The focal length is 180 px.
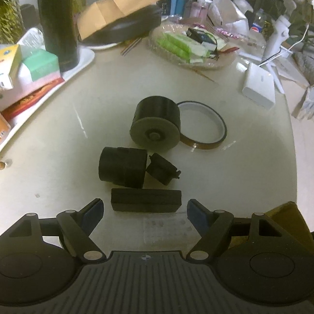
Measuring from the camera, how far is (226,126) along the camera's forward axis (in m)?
0.26

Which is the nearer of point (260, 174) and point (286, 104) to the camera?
point (260, 174)

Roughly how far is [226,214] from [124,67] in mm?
334

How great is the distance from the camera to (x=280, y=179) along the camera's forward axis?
9.50 inches

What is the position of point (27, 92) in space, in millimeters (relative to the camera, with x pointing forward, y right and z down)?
(234, -218, -113)

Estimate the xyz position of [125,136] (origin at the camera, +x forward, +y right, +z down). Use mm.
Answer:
(241, -43, -29)

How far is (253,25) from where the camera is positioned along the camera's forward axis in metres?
0.77

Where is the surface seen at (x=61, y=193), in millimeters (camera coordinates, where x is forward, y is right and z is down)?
(188, -112, 43)

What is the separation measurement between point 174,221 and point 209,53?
1.145 ft

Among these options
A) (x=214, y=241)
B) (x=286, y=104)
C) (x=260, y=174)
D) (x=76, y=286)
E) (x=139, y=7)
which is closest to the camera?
(x=76, y=286)

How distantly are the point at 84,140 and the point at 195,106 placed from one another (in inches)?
7.26

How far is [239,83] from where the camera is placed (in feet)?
1.17

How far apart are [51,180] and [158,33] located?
38.9cm

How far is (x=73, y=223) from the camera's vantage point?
3.23 inches

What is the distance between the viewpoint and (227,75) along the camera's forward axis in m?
0.36

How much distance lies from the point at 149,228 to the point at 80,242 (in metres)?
0.13

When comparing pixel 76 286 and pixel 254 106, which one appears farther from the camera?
pixel 254 106

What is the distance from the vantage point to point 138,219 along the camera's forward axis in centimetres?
18.7

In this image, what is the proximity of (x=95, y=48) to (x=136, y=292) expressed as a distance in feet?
1.43

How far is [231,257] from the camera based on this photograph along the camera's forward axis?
0.06 m

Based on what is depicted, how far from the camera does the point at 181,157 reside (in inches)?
9.27

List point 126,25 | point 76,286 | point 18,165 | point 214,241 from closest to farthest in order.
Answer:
point 76,286
point 214,241
point 18,165
point 126,25
